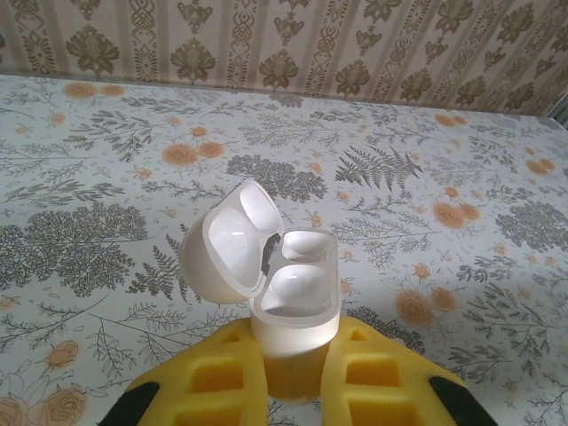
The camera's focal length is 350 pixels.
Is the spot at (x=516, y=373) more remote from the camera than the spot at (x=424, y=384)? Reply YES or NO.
YES
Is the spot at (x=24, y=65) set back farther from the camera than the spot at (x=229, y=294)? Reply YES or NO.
YES
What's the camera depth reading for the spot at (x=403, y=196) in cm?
48.1 cm
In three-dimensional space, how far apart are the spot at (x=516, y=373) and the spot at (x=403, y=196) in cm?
24.0 cm
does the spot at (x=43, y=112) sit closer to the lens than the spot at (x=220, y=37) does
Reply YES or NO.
YES
